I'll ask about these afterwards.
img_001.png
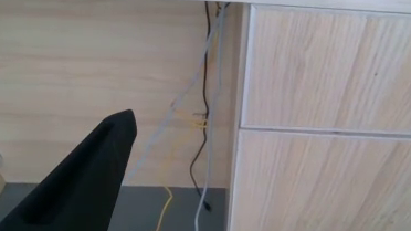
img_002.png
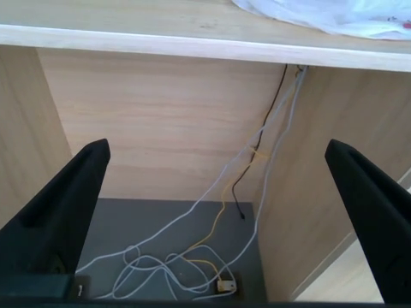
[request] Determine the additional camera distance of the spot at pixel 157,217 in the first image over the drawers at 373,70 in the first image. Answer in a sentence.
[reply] It's 910 millimetres deeper.
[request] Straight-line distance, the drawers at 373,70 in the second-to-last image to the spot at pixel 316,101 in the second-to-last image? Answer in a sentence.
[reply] I'd say 54 millimetres.
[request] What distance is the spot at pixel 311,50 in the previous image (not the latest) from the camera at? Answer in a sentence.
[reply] It's about 276 millimetres away.
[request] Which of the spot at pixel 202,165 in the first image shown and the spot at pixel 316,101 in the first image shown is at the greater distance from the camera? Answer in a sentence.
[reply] The spot at pixel 202,165 in the first image shown is further.
